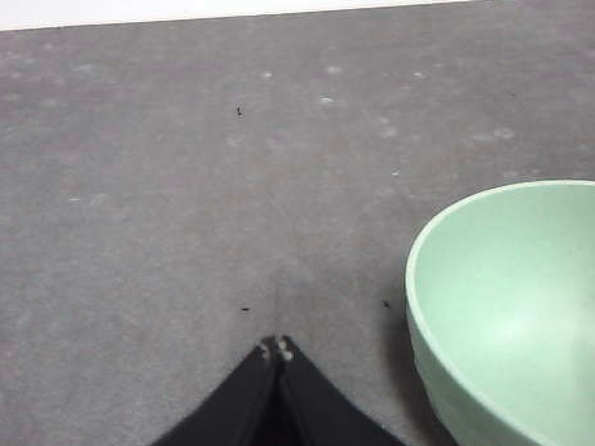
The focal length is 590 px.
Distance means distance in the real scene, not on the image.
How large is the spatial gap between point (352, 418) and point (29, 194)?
36.4 cm

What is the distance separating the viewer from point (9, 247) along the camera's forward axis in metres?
0.35

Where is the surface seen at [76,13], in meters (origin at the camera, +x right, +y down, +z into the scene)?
(-0.264, -0.251, 0.704)

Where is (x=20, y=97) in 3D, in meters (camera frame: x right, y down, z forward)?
(-0.254, -0.115, 0.536)

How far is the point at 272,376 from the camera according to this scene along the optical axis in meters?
0.11

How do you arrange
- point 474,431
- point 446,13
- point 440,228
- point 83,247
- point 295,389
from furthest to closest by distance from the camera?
point 446,13 > point 83,247 > point 440,228 > point 474,431 > point 295,389

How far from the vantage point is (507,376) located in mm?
253

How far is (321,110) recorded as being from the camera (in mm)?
495

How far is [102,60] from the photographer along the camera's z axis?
0.61m

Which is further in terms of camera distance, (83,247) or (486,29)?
(486,29)

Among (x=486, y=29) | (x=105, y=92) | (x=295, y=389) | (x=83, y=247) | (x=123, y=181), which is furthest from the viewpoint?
(x=486, y=29)

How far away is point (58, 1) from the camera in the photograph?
0.69 meters

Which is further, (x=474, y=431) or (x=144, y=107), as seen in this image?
(x=144, y=107)

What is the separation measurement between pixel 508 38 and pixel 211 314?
478 millimetres

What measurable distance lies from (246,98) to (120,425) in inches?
13.35

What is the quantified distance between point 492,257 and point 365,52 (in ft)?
1.29

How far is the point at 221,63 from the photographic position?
0.59 metres

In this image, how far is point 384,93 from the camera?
519 mm

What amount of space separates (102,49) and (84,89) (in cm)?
11.5

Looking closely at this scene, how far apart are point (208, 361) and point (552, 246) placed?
0.16 m

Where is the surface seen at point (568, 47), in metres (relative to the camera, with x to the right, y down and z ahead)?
(0.265, -0.172, 0.593)

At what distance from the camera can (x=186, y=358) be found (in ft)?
0.90

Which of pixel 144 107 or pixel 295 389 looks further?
pixel 144 107
